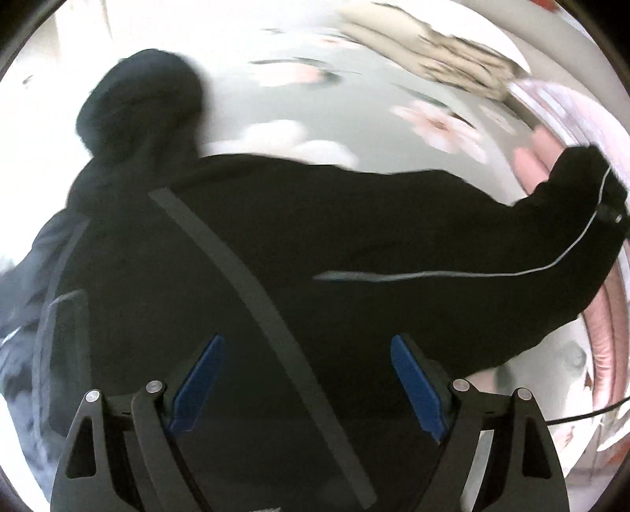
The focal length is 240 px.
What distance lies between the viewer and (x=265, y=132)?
302mm

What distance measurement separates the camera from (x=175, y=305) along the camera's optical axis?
0.586 feet

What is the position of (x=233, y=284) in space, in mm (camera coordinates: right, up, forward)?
(-63, -13, 189)

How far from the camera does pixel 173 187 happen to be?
0.219 metres

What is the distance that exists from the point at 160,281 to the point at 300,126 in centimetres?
28.1

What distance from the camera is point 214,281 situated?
0.620 feet

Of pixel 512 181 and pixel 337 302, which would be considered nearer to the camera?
pixel 337 302

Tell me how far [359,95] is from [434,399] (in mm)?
497

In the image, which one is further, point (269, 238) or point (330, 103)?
point (330, 103)

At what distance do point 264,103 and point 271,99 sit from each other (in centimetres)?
2.1

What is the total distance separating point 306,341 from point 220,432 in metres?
0.100

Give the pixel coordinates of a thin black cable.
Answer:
(583, 414)

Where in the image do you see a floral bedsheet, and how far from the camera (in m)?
(354,110), 0.349 m

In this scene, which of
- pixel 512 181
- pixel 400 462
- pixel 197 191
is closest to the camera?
pixel 400 462

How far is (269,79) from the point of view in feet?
1.275

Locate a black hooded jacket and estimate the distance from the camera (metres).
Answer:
[276, 252], 0.202 metres

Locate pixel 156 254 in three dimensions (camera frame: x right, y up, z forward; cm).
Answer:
(-14.5, 1.3, 19.4)

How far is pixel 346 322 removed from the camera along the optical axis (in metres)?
0.184

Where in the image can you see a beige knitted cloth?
(453, 59)

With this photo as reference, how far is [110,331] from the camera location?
16.1 cm

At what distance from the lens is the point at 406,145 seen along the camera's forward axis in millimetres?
321
